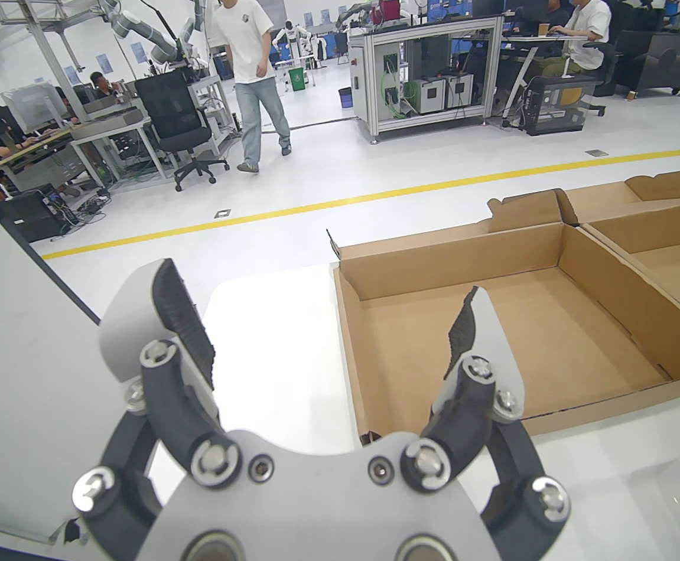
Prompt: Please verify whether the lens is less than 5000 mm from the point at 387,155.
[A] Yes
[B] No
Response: A

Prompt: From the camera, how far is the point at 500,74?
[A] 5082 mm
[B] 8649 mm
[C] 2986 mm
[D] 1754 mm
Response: C

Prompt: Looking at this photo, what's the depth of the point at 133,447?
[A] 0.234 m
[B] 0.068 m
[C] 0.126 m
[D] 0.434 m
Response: B

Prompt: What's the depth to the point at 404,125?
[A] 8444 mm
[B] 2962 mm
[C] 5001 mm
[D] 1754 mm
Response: B

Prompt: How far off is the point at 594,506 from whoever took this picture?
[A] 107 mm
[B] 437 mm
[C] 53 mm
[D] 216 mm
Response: D

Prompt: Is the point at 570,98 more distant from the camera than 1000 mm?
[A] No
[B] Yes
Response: B

